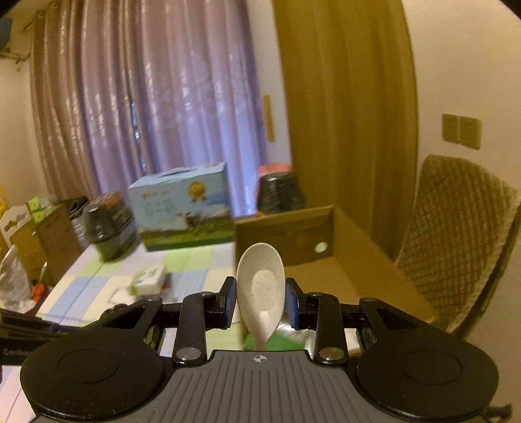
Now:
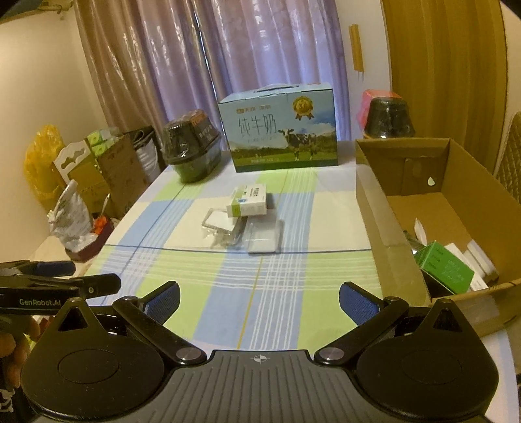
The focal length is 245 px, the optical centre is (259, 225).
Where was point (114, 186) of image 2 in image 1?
[50, 255]
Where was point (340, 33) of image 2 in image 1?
[260, 101]
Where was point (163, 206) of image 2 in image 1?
[85, 281]
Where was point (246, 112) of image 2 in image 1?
[150, 197]
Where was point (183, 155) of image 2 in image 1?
[99, 236]
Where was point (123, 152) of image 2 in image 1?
[59, 222]
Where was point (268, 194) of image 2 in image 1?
[167, 274]
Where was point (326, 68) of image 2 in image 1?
[246, 137]
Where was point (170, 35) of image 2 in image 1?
[106, 104]
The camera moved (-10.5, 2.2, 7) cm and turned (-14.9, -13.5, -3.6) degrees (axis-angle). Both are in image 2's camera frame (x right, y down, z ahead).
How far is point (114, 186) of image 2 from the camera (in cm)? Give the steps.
Same point in image 1: (50, 255)
Lens distortion: too large to triangulate
Depth by eye ≈ 112.6 cm
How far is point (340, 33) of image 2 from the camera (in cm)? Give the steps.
Same point in image 1: (260, 101)
Lens distortion: too large to triangulate
Depth by eye ≈ 100.1 cm
